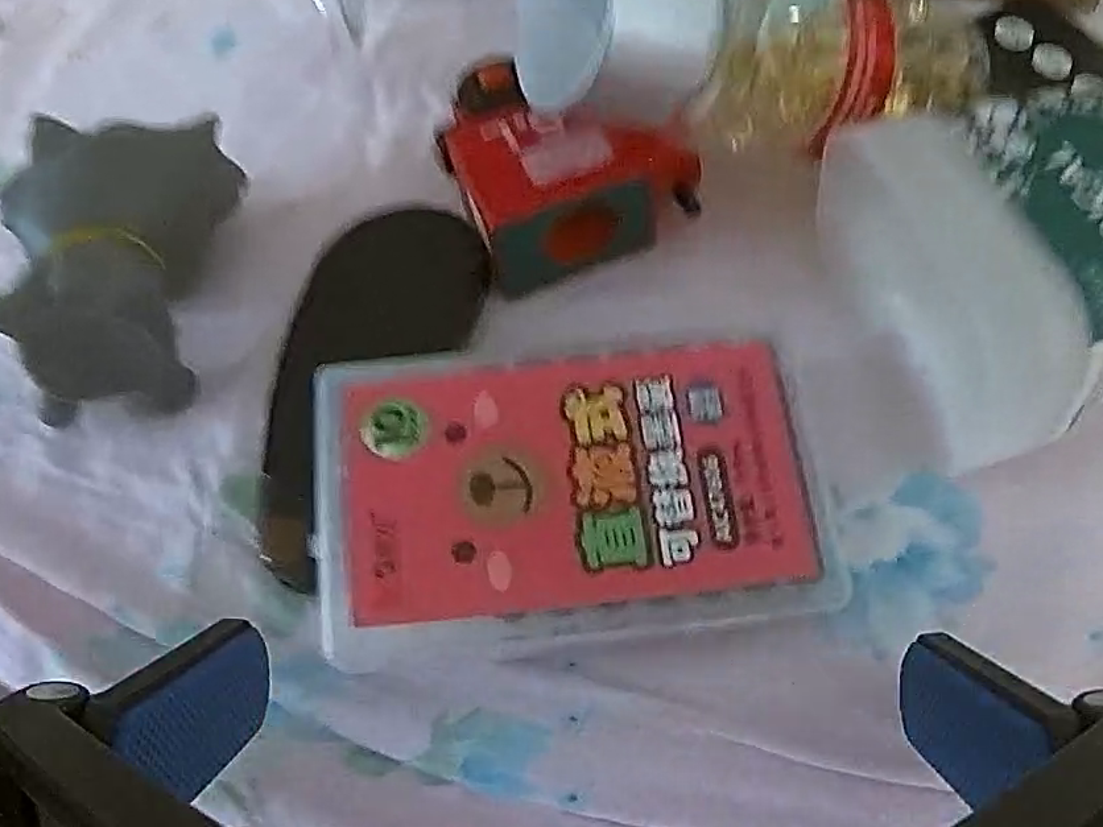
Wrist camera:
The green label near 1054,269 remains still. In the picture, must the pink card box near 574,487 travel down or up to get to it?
up

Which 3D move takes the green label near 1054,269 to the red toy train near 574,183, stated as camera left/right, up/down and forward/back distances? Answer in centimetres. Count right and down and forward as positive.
-7.8, -2.1, +4.4

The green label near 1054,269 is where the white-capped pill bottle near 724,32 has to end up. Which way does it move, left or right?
right

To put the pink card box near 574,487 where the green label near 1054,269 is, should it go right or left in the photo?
right

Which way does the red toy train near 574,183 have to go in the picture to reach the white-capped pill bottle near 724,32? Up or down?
up

